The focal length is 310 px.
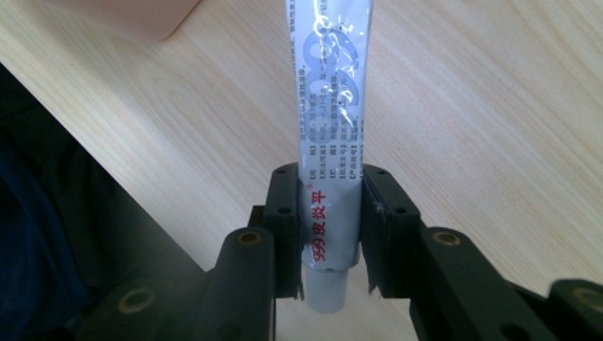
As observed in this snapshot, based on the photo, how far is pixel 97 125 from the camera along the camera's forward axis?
8.31 inches

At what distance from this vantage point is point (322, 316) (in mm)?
213

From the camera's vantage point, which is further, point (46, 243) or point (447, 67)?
point (46, 243)

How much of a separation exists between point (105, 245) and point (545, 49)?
1.173 feet

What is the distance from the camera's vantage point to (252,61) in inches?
7.50

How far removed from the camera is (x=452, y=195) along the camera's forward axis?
187mm

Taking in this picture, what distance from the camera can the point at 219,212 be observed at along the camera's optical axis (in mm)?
210

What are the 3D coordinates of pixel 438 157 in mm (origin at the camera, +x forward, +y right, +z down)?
(185, 82, -8)

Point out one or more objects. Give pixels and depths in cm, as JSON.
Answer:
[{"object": "tube", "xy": [330, 120], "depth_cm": 8.7}]

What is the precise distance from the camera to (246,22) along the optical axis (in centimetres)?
18.7

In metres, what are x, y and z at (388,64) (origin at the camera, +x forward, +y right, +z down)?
(0.180, 0.051, -0.062)

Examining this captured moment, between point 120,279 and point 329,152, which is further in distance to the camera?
point 120,279

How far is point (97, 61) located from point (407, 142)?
0.683 ft

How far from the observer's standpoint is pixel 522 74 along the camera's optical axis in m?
0.172

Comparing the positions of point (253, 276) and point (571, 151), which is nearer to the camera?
point (253, 276)

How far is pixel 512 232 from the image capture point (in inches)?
7.32

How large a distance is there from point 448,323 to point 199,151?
18.1 centimetres

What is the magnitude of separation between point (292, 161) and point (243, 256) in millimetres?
135
